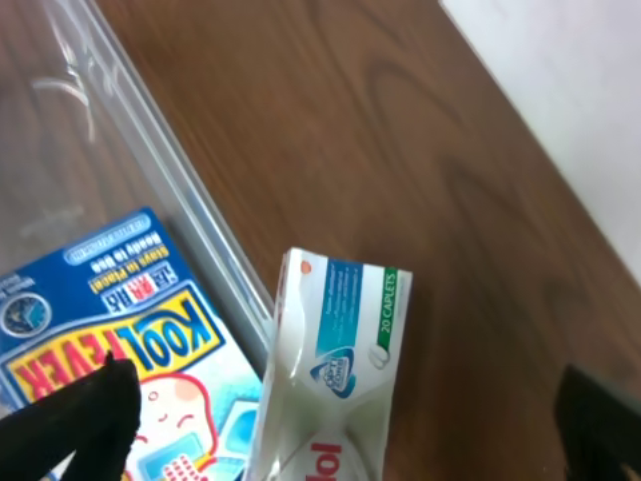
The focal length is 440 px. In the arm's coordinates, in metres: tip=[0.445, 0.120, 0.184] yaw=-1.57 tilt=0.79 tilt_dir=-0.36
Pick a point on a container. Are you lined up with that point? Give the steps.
Container: pixel (54, 154)
Spot straight below the gripper: (247, 382)
Error right in the image ≈ -0.124 m
Error up in the image ≈ 0.131 m
Image right, in the arm's axes = (cos(yaw), sin(yaw)) = (cos(-1.57), sin(-1.57)) = (0.001, -1.000)
Image up, in the arm's axes = (-sin(yaw), cos(yaw)) = (1.000, 0.001)
Move = error right · image right + error up · image up = -0.124 · (0.001, -1.000) + 0.131 · (1.000, 0.001) = (0.131, 0.124) m
Target = tip + move = (0.445, 0.120) + (0.131, 0.124) = (0.576, 0.244) m
Distance to move = √(0.131² + 0.124²) = 0.180 m
Lined up (within 0.02 m)? 0.180 ≥ 0.02, so no
